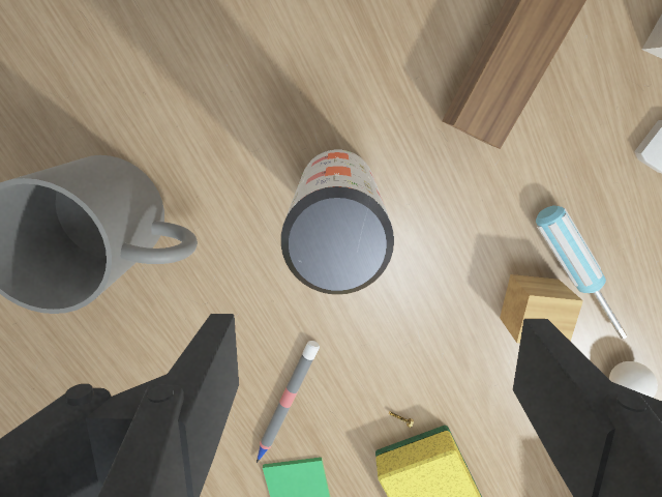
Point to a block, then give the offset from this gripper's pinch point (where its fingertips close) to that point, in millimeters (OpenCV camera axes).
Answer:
(510, 66), offset (95, -137, 157)

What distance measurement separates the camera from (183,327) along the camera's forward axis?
382 mm

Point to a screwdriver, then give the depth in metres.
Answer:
(575, 257), 0.335 metres

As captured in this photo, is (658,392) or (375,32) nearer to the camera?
(375,32)

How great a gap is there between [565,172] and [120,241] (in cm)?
30.3

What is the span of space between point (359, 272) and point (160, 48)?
21.4 centimetres

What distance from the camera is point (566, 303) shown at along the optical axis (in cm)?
32.9

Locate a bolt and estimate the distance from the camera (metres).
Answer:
[408, 421], 0.405 metres

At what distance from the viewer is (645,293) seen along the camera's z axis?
1.204ft

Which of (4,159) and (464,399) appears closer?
(4,159)

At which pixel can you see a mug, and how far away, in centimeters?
[67, 239], 35.1 centimeters

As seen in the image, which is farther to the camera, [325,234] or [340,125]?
[340,125]

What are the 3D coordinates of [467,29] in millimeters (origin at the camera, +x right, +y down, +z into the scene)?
(89, -143, 307)

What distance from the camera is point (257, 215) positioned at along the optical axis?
35.0 centimetres

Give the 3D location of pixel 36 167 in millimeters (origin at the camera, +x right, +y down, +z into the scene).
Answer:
(-213, -59, 340)

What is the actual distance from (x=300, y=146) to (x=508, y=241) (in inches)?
6.72

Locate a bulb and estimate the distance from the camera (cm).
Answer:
[635,377], 36.2 cm

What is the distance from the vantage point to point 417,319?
0.38 m

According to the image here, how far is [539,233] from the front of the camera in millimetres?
352

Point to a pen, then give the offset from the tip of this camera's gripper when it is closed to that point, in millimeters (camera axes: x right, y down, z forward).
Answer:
[288,397], offset (-48, 96, 266)

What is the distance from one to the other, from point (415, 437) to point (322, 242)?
0.27 metres

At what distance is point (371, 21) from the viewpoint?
0.31 m

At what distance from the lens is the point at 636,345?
382 mm
